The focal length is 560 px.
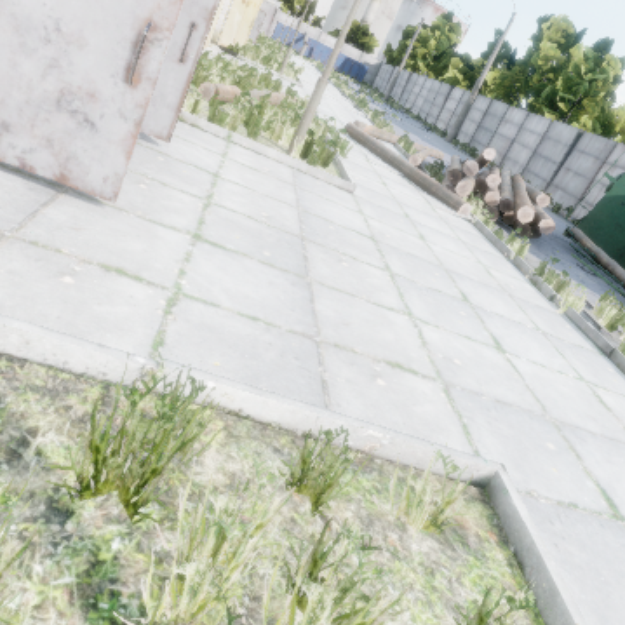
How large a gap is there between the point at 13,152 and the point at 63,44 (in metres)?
0.84

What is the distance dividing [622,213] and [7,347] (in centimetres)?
1520

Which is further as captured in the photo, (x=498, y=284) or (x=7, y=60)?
(x=498, y=284)

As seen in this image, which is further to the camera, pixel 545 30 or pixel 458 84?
pixel 458 84

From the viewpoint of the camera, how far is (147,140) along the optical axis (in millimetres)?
6310

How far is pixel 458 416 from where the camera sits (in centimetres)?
377

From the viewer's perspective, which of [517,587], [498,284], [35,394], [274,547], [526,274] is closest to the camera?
[274,547]

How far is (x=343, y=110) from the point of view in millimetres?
21757

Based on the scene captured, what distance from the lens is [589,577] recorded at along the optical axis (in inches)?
114

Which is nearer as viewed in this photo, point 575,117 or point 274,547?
point 274,547

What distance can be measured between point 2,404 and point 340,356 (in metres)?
2.05

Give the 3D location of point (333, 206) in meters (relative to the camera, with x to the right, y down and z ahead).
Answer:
(0.29, -1.45, 7.33)

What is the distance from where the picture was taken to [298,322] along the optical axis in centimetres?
398

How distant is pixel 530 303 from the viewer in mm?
7280

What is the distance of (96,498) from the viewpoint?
213 cm

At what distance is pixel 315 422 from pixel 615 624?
169 centimetres

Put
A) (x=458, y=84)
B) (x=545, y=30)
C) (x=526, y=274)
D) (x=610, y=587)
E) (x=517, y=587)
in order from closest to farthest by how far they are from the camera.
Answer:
(x=517, y=587) → (x=610, y=587) → (x=526, y=274) → (x=545, y=30) → (x=458, y=84)

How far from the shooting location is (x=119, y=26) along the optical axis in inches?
142

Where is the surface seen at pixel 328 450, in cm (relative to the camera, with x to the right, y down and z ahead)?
(8, 60, 254)

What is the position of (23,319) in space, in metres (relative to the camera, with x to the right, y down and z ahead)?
(-1.38, 0.01, 2.80)

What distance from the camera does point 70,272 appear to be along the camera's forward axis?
3327 millimetres

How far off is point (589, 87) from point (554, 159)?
7170 mm

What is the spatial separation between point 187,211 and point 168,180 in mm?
710
